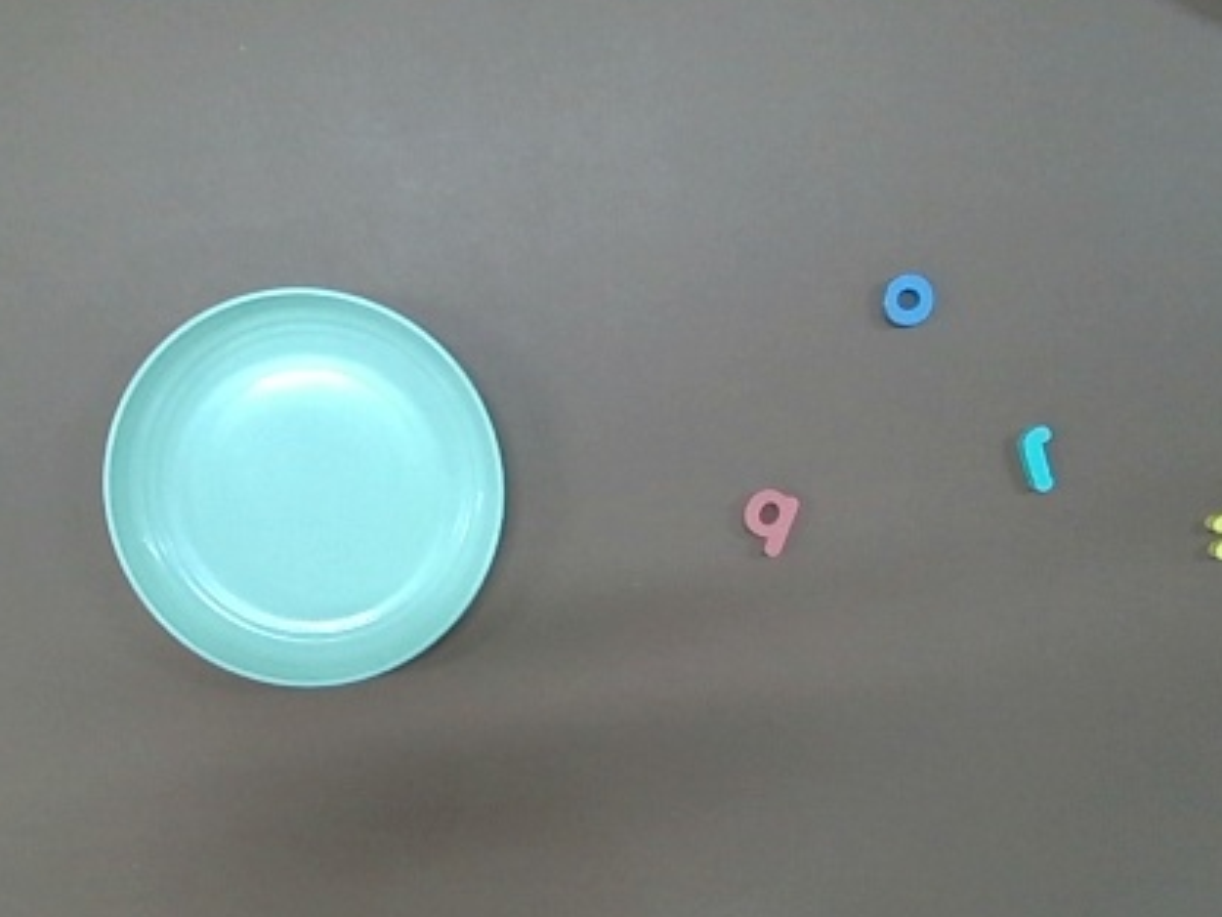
### How wide is the green plate at [300, 487] from the gripper's point of view (cm)? Leave out the unit.
19.9

### Estimate how far from the lens the green plate at [300, 487] is. Use cm. Leave out the unit.
58.0

